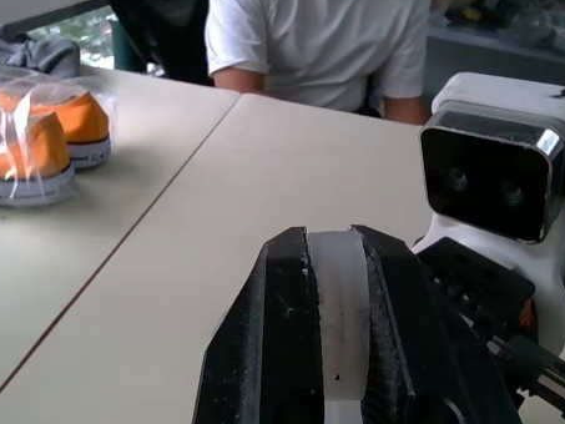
1. How far away from the viewer does the white shirt located at (317,5) sit in m? Format: JSON
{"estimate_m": 0.936}
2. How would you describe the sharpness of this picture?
Soft and slightly blurry
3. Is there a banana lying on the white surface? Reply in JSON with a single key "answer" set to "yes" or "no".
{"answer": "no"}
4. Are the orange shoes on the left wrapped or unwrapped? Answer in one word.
Wrapped
